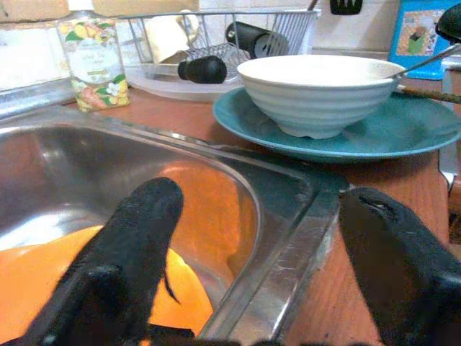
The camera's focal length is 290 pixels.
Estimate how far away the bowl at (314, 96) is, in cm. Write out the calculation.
True span ≈ 12.3 cm
Edge pixels: (251, 96), (388, 96)
Span in the image = 388 − 251 = 137 px
Distance = focal length × true span ÷ span in the image = 290 × 12.3 ÷ 137 = 26.0 cm
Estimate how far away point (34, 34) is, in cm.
44.6
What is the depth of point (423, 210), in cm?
21.0
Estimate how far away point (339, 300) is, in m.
0.149
